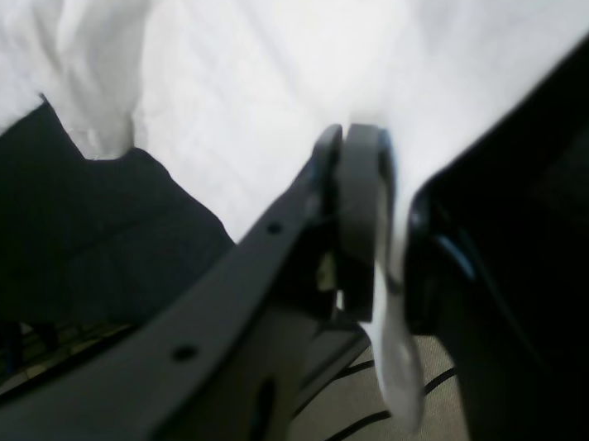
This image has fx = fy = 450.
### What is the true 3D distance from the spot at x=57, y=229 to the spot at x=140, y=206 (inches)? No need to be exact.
4 inches

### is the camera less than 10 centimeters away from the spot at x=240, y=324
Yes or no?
yes

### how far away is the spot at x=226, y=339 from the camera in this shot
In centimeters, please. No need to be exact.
6 centimeters

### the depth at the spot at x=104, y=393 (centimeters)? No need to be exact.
6 centimeters

